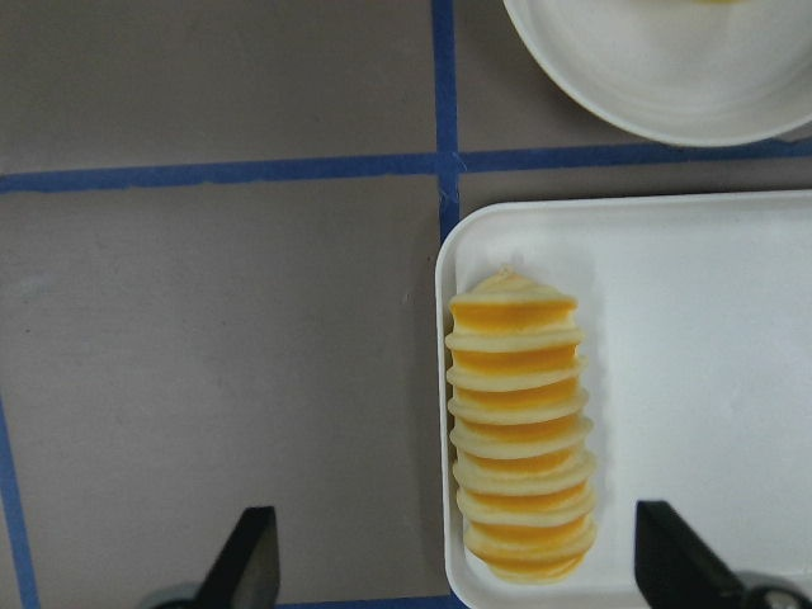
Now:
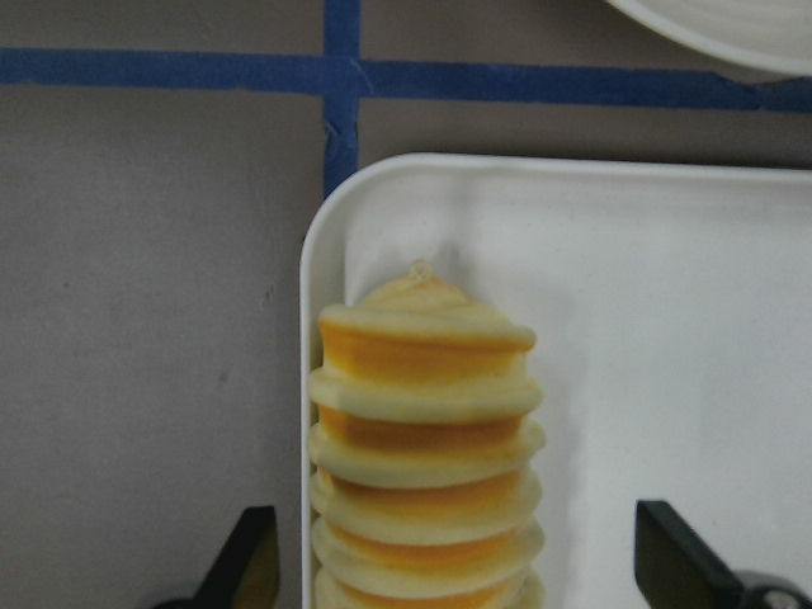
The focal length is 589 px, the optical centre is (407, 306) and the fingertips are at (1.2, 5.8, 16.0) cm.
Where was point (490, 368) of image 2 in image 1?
[556, 318]
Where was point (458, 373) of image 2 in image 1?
[539, 322]
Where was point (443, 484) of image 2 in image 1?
[537, 386]
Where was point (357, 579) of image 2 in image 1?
[489, 452]
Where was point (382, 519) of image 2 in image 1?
[503, 411]
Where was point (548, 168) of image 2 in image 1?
[573, 205]
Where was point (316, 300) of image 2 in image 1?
[444, 293]
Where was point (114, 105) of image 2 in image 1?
[312, 191]
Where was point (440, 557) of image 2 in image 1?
[539, 430]
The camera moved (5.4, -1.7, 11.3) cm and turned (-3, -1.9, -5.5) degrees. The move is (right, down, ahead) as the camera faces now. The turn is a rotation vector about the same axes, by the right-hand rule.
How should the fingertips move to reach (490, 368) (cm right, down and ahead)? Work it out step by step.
Match in image 1: (556, 318)
Lens distortion: small
Without the rotation = (556, 318) rotated by (3, 1.9, 5.5) degrees = (577, 302)
Shift in x = 577 − 490 = 87 px
Pixels from centre = 577 − 407 = 170 px
Depth = (focal length × move right − pixels from centre × move ahead) / shift = (589 × 5.4 − 170 × 11.3) / 87 = (3180.6 − 1921) / 87 = 1259.6 / 87 = 14.5 cm
Right of the camera = (x − centre x) × depth / focal length = (490 − 407) × 14.5 / 589 = 2.0 cm
Down from the camera = (y − centre y) × depth / focal length = (368 − 306) × 14.5 / 589 = 1.5 cm
Offset = (right, down, depth) − fingertips = (2.0, 1.5, 14.5) − (1.2, 5.8, 16.0) = (0.8, -4.3, -1.5) cm
Between the fingers? no
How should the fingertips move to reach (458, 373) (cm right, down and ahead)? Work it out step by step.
Match in image 1: (539, 322)
Lens distortion: small
Without the rotation = (539, 322) rotated by (3, 1.9, 5.5) degrees = (559, 305)
Shift in x = 559 − 458 = 101 px
Pixels from centre = 559 − 407 = 152 px
Depth = (focal length × move right − pixels from centre × move ahead) / shift = (589 × 5.4 − 152 × 11.3) / 101 = (3180.6 − 1717.6) / 101 = 1463 / 101 = 14.5 cm
Right of the camera = (x − centre x) × depth / focal length = (458 − 407) × 14.5 / 589 = 1.3 cm
Down from the camera = (y − centre y) × depth / focal length = (373 − 306) × 14.5 / 589 = 1.6 cm
Offset = (right, down, depth) − fingertips = (1.3, 1.6, 14.5) − (1.2, 5.8, 16.0) = (0.1, -4.2, -1.5) cm
Between the fingers? no
